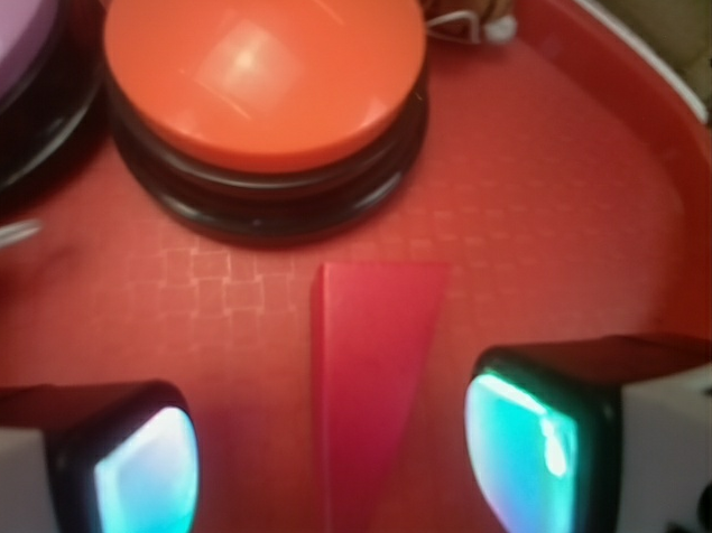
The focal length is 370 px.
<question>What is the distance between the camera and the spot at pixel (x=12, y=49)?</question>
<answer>Along the camera's viewing axis, the spot at pixel (x=12, y=49) is 7.1 centimeters out.</answer>
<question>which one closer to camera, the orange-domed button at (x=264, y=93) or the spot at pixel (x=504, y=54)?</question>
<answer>Of the spot at pixel (x=504, y=54) and the orange-domed button at (x=264, y=93), the one nearer the lens is the orange-domed button at (x=264, y=93).</answer>
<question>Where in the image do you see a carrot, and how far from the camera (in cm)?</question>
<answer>This image doesn't seem to have a carrot in it.</answer>
